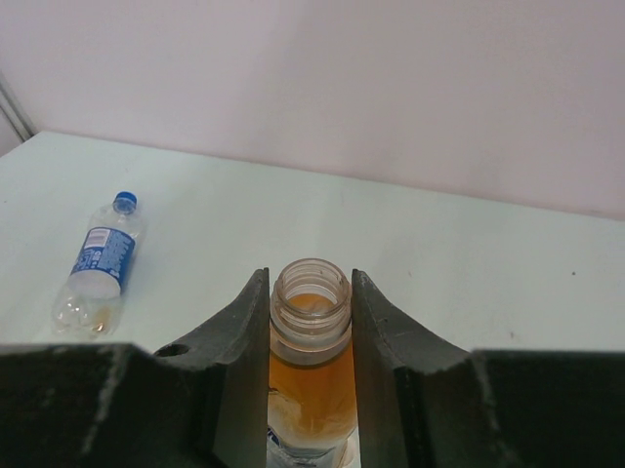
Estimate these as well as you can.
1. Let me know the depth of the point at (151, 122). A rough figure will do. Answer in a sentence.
The point at (151, 122) sits 28 inches from the camera.
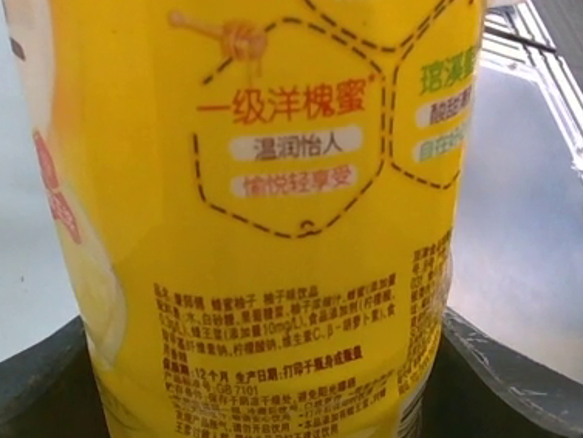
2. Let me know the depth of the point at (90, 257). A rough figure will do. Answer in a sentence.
The point at (90, 257) sits 3 inches from the camera.
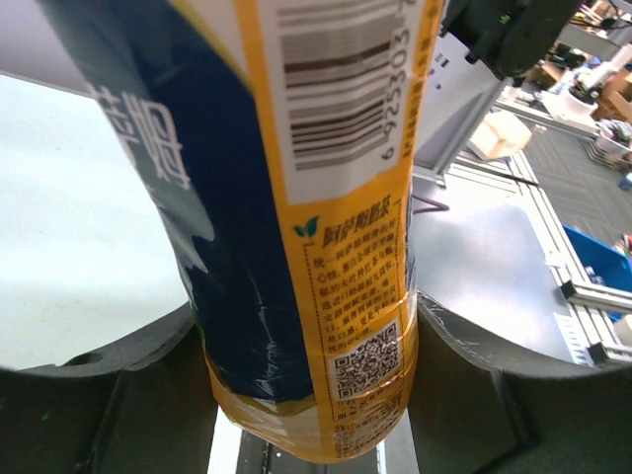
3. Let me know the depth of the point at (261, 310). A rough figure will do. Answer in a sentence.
The point at (261, 310) sits 3 inches from the camera.
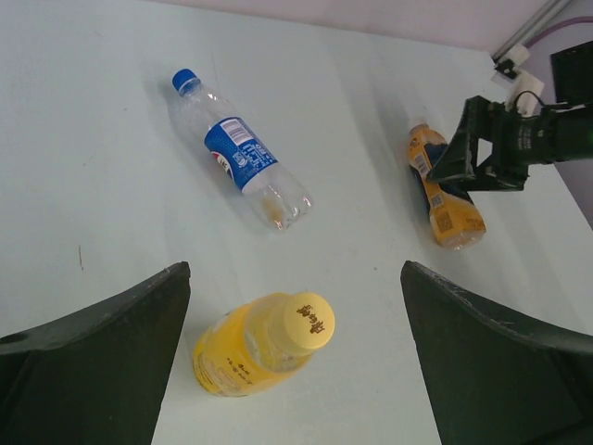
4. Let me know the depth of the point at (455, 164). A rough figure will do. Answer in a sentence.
The point at (455, 164) sits 19 inches from the camera.
